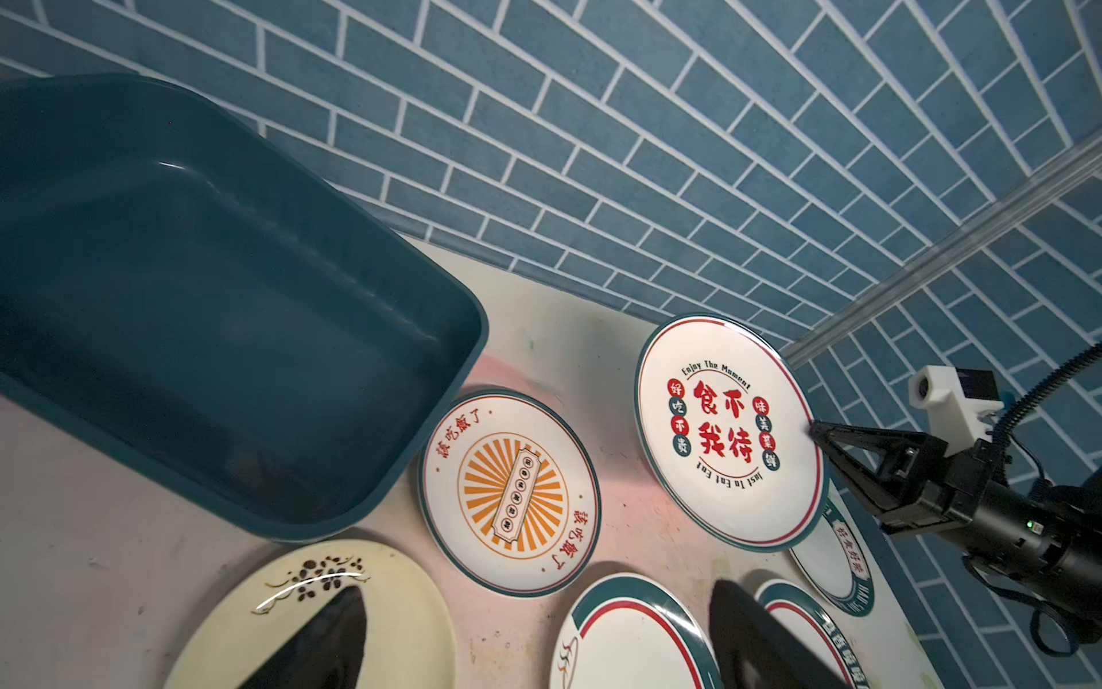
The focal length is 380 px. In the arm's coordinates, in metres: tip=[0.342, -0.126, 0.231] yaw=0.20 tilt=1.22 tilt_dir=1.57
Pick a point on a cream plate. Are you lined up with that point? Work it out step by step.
Cream plate: pixel (285, 614)
Going straight down, the gripper lands at: (360, 680)
Gap right in the picture ≈ -0.053 m
Gap up in the picture ≈ 0.029 m
Picture right, in the arm's axes = (cos(yaw), sin(yaw)) = (cos(0.20), sin(0.20)) = (0.980, 0.199)
Picture up, in the arm's axes = (-sin(yaw), cos(yaw)) = (-0.199, 0.980)
Move = gap right × picture right + gap up × picture up = -0.053 × (0.980, 0.199) + 0.029 × (-0.199, 0.980) = (-0.058, 0.018) m
New position = tip + move = (0.342, -0.126) + (-0.058, 0.018) = (0.284, -0.108) m
Length of the move = √((-0.058)² + 0.018²) = 0.061 m
Lined up (within 0.02 m)? 0.061 ≥ 0.02, so no
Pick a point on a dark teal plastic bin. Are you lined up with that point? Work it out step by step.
Dark teal plastic bin: pixel (208, 299)
Going straight down, the gripper lands at: (360, 680)
Gap right in the picture ≈ -0.183 m
Gap up in the picture ≈ 0.227 m
Picture right, in the arm's axes = (cos(yaw), sin(yaw)) = (cos(0.20), sin(0.20)) = (0.980, 0.199)
Picture up, in the arm's axes = (-sin(yaw), cos(yaw)) = (-0.199, 0.980)
Move = gap right × picture right + gap up × picture up = -0.183 × (0.980, 0.199) + 0.227 × (-0.199, 0.980) = (-0.225, 0.186) m
New position = tip + move = (0.342, -0.126) + (-0.225, 0.186) = (0.117, 0.060) m
Length of the move = √((-0.225)² + 0.186²) = 0.292 m
Lined up (within 0.02 m)? 0.292 ≥ 0.02, so no
